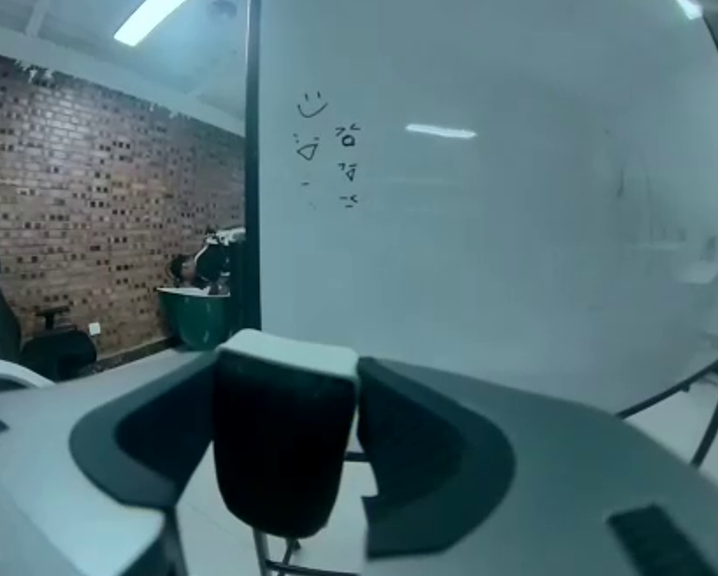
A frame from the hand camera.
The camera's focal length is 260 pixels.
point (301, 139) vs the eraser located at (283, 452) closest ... the eraser located at (283, 452)
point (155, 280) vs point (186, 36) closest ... point (186, 36)
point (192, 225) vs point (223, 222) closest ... point (192, 225)
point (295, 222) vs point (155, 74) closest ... point (295, 222)
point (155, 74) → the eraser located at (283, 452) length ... 3.16 m
